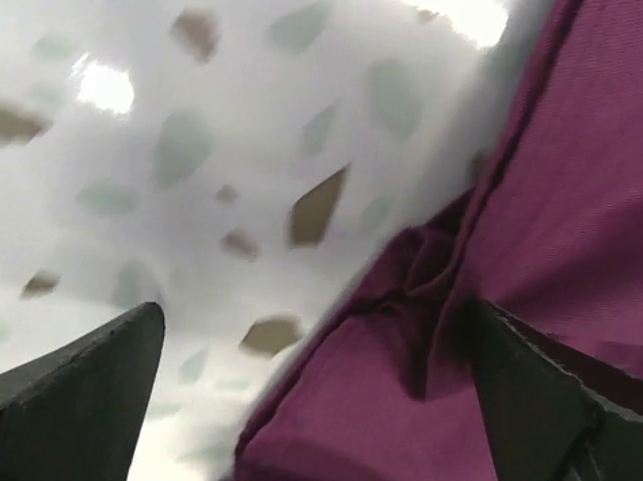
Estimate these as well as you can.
measured depth of the point at (271, 411) (meters): 0.179
camera depth of the point at (543, 447) (meters): 0.095
camera-to-point at (478, 171) distance (meters): 0.139
the point at (276, 404) z-depth (meters): 0.177
depth of the point at (486, 64) (meters): 0.124
